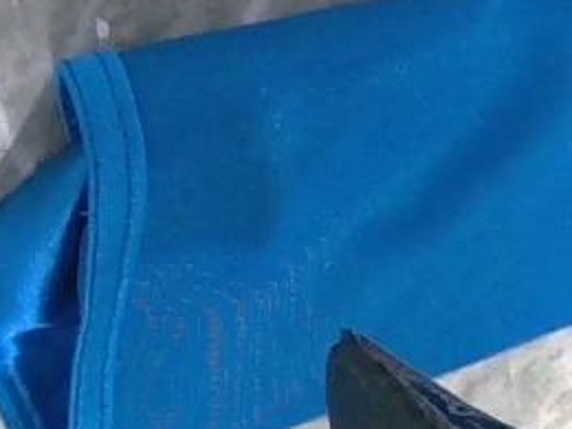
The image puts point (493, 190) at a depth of 7 inches.
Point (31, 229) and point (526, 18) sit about 4 inches from each other.
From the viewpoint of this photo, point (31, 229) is 6 inches away.
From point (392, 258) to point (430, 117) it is 1 inch.
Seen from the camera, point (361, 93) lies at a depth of 6 inches.
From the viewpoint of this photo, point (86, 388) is 6 inches away.
